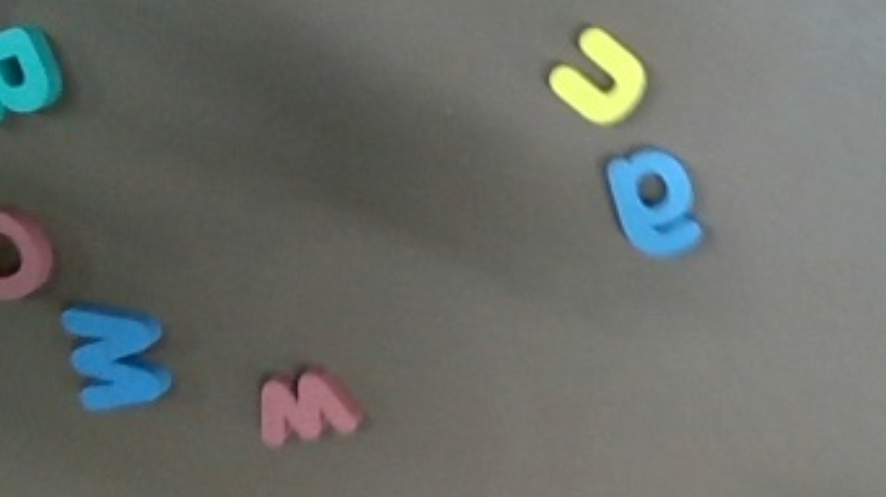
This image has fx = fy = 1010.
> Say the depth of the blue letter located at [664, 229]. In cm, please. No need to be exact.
Around 32 cm.
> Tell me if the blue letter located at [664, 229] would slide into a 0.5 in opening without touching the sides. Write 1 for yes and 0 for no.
0
